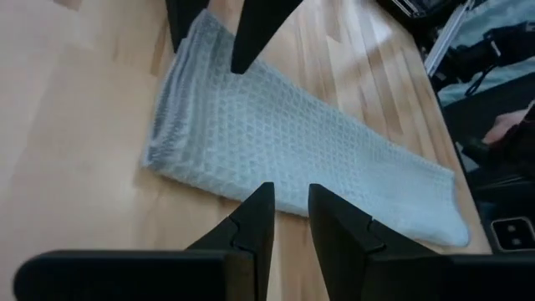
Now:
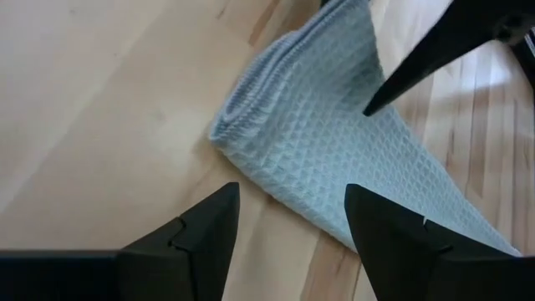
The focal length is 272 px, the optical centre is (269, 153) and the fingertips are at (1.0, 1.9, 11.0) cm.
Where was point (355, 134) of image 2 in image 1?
[276, 119]
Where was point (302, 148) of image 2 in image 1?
[233, 146]
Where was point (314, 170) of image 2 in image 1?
[251, 161]
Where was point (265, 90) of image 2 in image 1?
[178, 106]
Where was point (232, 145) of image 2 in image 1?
[169, 160]
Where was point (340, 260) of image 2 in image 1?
[304, 231]
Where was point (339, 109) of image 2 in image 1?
[252, 105]
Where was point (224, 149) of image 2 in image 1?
[163, 168]
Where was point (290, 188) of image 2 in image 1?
[235, 182]
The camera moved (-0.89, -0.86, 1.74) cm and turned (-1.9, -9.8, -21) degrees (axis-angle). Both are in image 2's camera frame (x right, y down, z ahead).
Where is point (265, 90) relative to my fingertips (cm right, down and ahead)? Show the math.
Match in image 1: (178, 106)
Lens distortion: small
Corrected for the turn = (178, 106) rotated by (1.9, 9.8, 21) degrees = (249, 78)
Parallax in x = 249 - 265 = -16 px
Pixels from centre = 249 - 269 = -20 px
Depth = (focal length * move right - pixels from centre * move ahead) / parallax = (272 * (-0.89) - (-20) * 1.74) / (-16) = (-242.08 - (-34.8)) / (-16) = -207.28 / (-16) = 13.0 cm
Right of the camera = (x - centre x) * depth / focal length = (265 - 269) * 13.0 / 272 = -0.2 cm
Down from the camera = (y - centre y) * depth / focal length = (90 - 153) * 13.0 / 272 = -3.0 cm
Offset = (right, down, depth) - fingertips = (-0.2, -3.0, 13.0) - (1.0, 1.9, 11.0) = (-1.2, -4.9, 2.0) cm
Would the fingertips close on that exact spot? no
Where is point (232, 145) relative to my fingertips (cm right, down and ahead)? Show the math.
Match in image 1: (169, 160)
Lens distortion: small, but there's too little parallax to triangulate reliably
Depth ≈ 12.3 cm
Right of the camera = (x - centre x) * depth / focal length = (232 - 269) * 12.3 / 272 = -1.7 cm
Down from the camera = (y - centre y) * depth / focal length = (145 - 153) * 12.3 / 272 = -0.4 cm
Offset = (right, down, depth) - fingertips = (-1.7, -0.4, 12.3) - (1.0, 1.9, 11.0) = (-2.7, -2.3, 1.3) cm
Would the fingertips close on that exact spot? no
